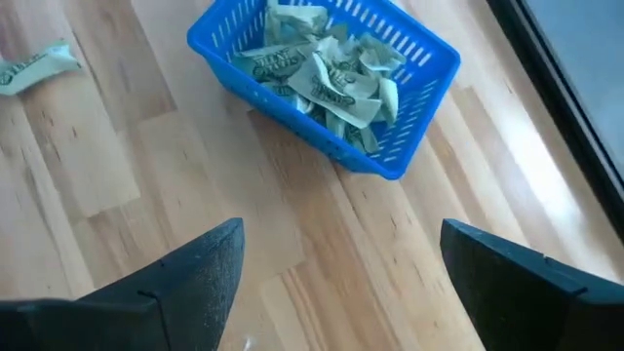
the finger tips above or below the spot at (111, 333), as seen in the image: above
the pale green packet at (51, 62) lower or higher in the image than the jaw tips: higher
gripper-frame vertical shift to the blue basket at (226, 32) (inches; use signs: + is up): 3
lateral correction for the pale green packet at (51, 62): left
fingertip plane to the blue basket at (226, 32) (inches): 5
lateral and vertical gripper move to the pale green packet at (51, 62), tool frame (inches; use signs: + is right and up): -7, 2
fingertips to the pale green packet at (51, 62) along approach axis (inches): 5
